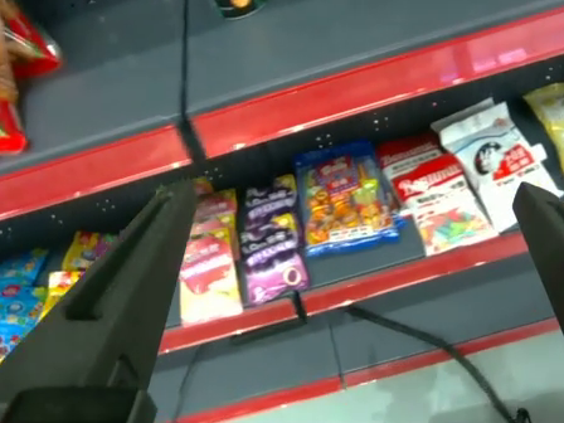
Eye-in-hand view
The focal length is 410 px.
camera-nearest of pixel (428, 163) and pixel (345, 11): pixel (345, 11)
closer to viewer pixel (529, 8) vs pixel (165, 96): pixel (529, 8)
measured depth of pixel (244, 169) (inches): 34
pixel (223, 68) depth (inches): 17
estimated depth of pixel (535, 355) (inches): 38
